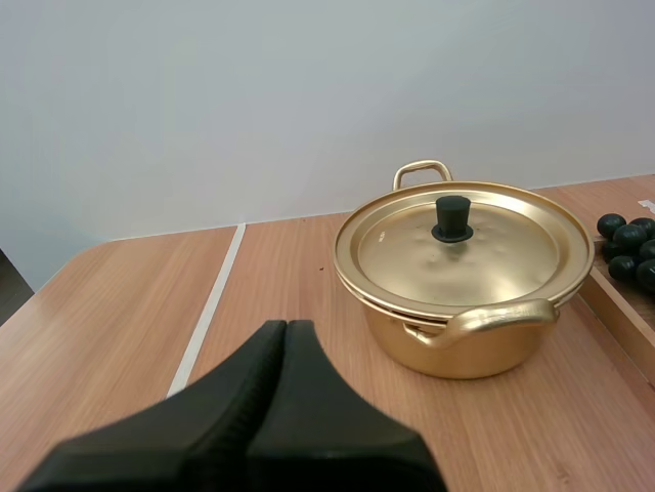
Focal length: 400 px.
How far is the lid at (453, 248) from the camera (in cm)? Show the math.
Actual size ≈ 16.9 cm
Edge pixels: (351, 215), (576, 289)
Size in the image = √((576 - 351)² + (289 - 215)²) = 237 px
Depth = focal length · actual size / size in the image = 400 · 16.9 / 237 = 28.5 cm
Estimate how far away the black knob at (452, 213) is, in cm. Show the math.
Actual size ≈ 3.1 cm
Edge pixels: (452, 196), (452, 242)
Size in the image = 242 - 196 = 46 px
Depth = focal length · actual size / size in the image = 400 · 3.1 / 46 = 27.0 cm
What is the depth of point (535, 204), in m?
0.30
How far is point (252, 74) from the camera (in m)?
0.41
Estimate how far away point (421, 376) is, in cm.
27.1
